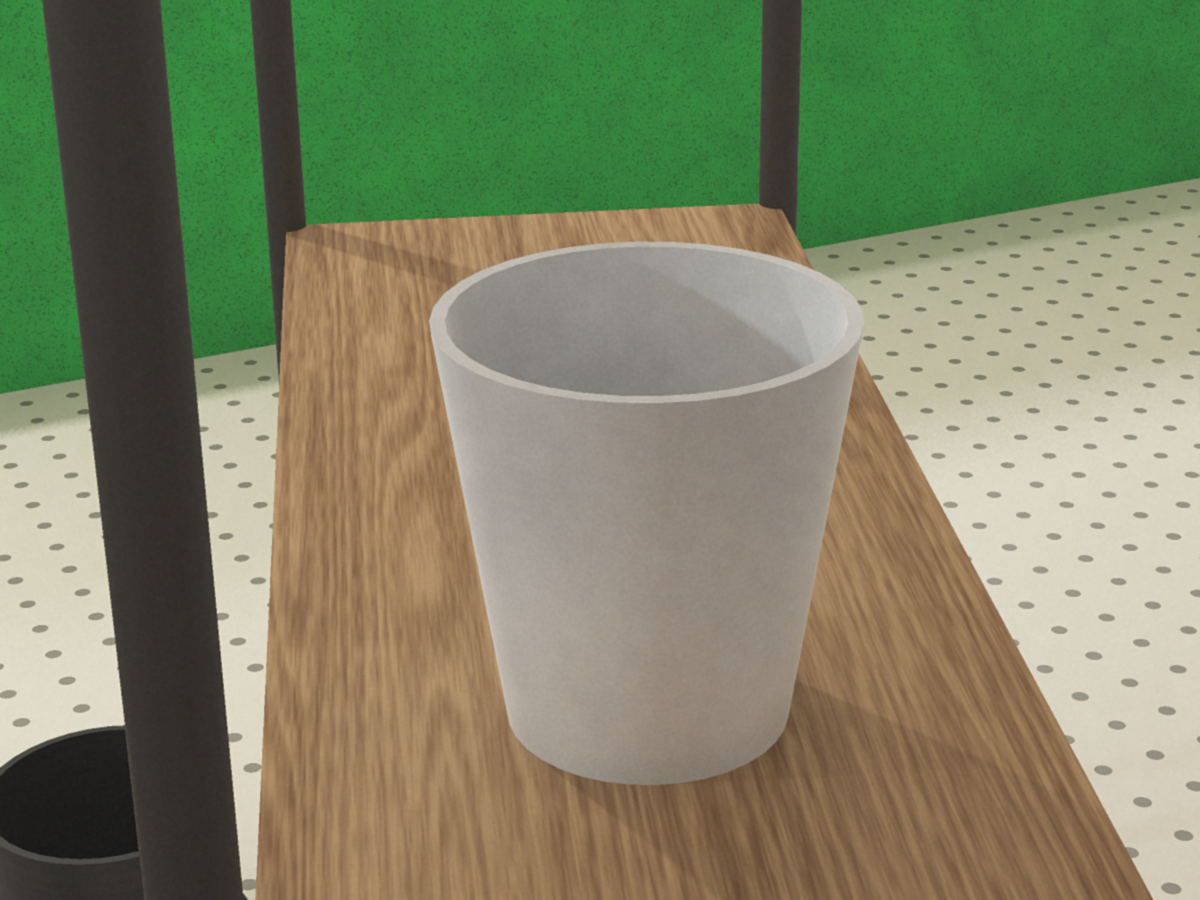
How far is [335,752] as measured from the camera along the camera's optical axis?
0.466m

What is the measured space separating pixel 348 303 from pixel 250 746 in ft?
1.187

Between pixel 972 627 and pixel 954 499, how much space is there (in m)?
0.706

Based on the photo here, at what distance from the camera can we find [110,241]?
0.259 m

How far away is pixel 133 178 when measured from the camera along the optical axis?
0.843 feet

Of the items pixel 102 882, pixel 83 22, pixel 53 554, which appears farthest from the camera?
pixel 53 554

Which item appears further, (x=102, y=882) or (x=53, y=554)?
(x=53, y=554)

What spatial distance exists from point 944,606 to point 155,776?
0.865ft

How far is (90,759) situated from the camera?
0.857 m

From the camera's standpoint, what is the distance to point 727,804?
1.470 ft

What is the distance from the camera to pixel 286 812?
0.447 meters

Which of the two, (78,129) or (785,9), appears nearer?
(78,129)

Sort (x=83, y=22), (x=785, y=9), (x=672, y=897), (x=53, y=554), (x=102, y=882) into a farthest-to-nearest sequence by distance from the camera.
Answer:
(x=53, y=554) → (x=102, y=882) → (x=785, y=9) → (x=672, y=897) → (x=83, y=22)

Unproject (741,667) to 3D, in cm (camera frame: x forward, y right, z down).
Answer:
(44.5, 2.7, 4.1)

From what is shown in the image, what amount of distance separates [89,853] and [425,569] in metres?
0.388

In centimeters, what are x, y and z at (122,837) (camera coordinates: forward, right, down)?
(87.4, -17.9, 14.5)

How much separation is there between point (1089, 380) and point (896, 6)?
30.9 centimetres

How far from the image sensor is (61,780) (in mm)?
854

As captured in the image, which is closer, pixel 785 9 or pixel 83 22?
pixel 83 22

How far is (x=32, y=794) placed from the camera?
2.778 ft

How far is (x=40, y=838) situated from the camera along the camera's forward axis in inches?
33.68

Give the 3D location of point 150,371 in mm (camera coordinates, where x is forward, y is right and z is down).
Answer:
(267, -51, -9)

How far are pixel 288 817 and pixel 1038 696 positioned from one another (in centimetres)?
15.6
